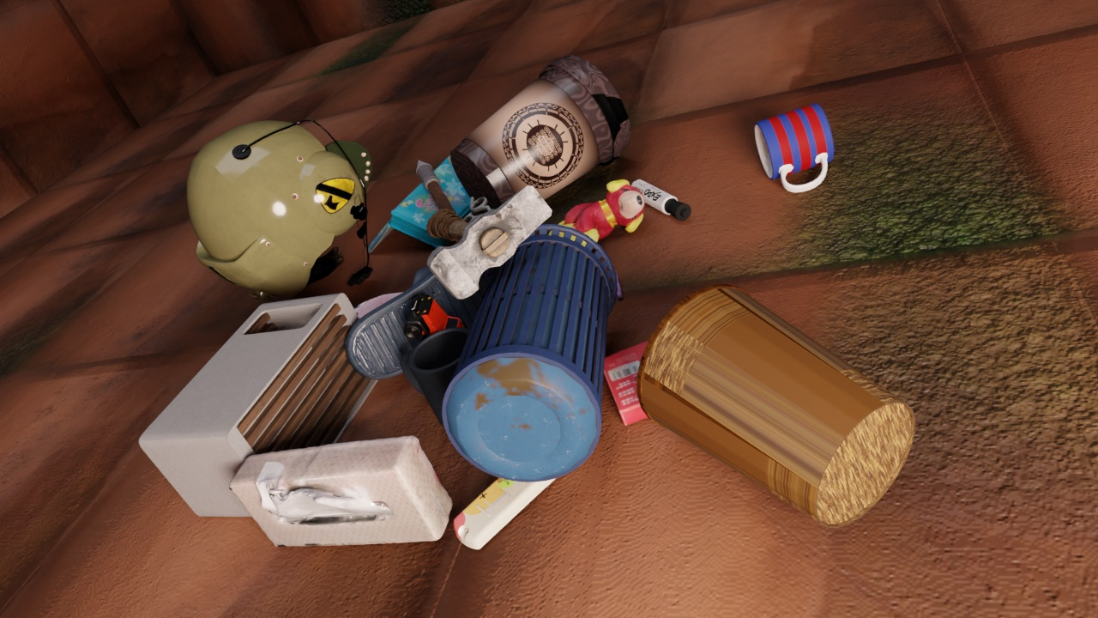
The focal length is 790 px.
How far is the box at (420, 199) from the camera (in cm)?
124.4
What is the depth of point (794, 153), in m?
0.938
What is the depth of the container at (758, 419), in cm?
59.4
